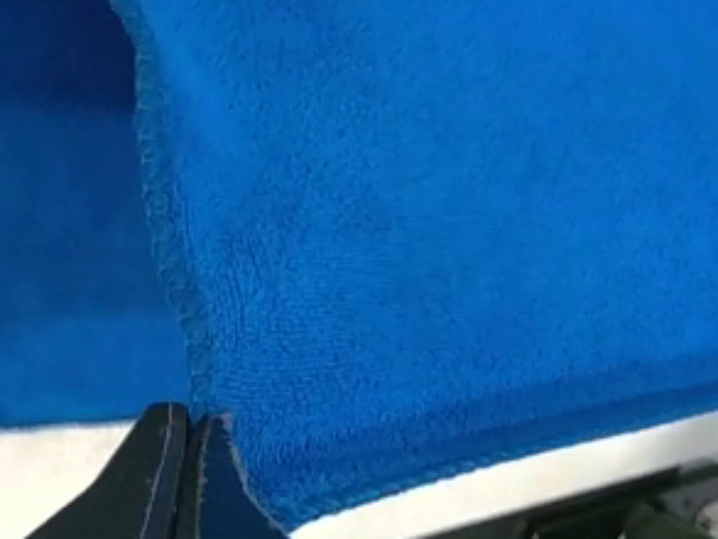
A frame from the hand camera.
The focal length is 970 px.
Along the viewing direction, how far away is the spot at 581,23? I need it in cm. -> 25.8 cm
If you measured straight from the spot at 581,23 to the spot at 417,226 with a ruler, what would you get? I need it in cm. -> 9.0 cm
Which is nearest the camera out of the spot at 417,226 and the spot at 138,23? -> The spot at 138,23
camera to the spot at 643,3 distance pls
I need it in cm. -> 27.5 cm
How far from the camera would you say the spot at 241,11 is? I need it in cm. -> 19.2 cm
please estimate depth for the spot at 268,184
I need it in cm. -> 17.6 cm
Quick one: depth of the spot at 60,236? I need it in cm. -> 25.9 cm
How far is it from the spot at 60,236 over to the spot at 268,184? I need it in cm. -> 10.6 cm
